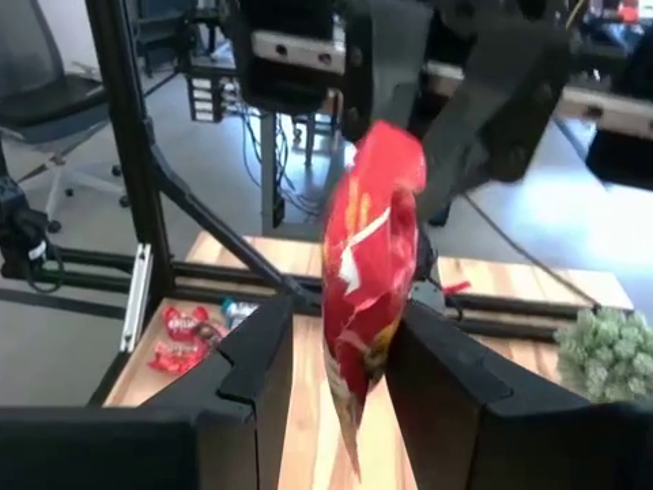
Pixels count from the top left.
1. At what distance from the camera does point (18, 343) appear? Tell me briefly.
Point (18, 343) is at a depth of 162.1 cm.
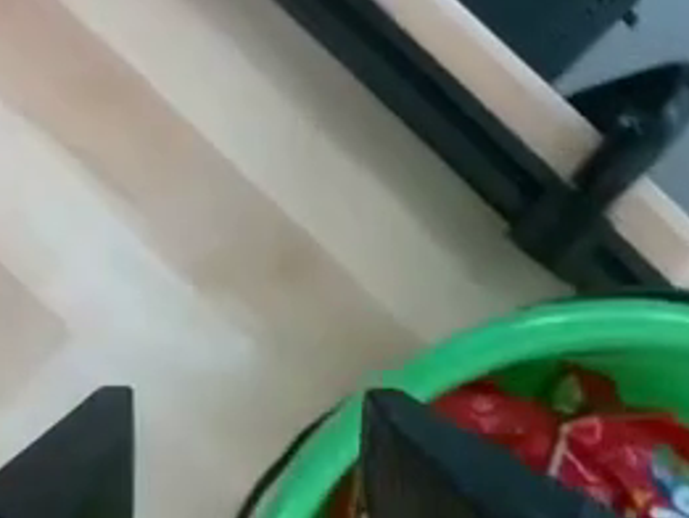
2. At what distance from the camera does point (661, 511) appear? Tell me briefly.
Point (661, 511) is at a depth of 25.3 cm.
